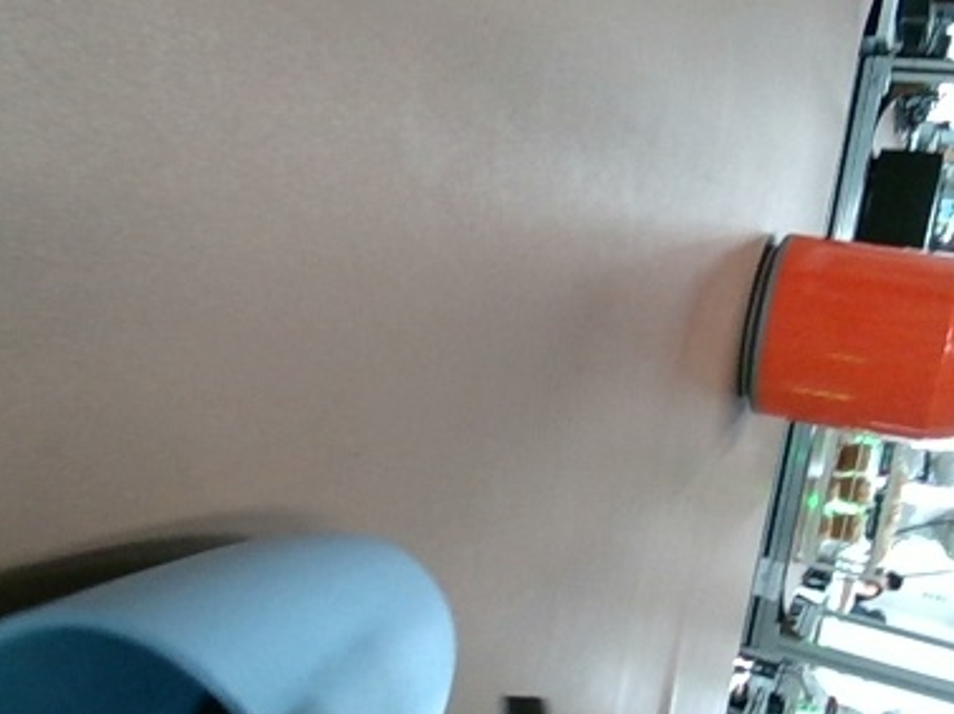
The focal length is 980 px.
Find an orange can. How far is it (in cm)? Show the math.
Location: (869, 334)
Endpoints: (854, 427), (885, 246)
Apparent size = sqrt((885 - 854)^2 + (427 - 246)^2) = 184 px
True size ≈ 16.9 cm
Distance = focal length * true size / apparent size = 980 * 16.9 / 184 = 90.0 cm
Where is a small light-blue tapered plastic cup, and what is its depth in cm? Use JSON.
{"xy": [319, 637], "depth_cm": 18.0}
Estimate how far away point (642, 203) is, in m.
0.516
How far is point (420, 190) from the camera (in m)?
0.299
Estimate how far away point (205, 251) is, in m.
0.217
